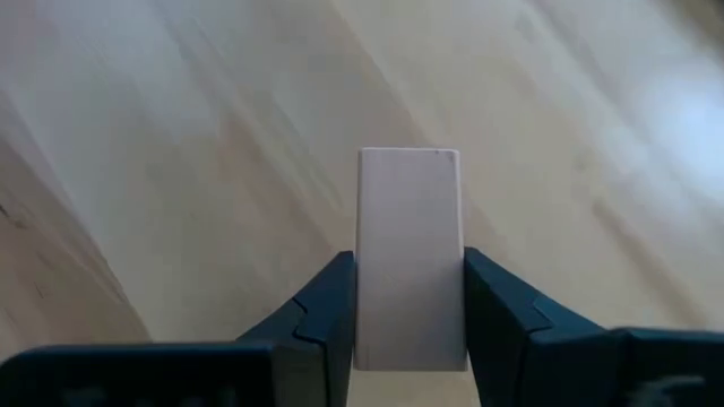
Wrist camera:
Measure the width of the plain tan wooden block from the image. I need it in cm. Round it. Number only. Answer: 3
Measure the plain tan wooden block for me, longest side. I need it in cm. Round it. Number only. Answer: 6
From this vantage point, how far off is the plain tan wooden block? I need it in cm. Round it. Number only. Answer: 9
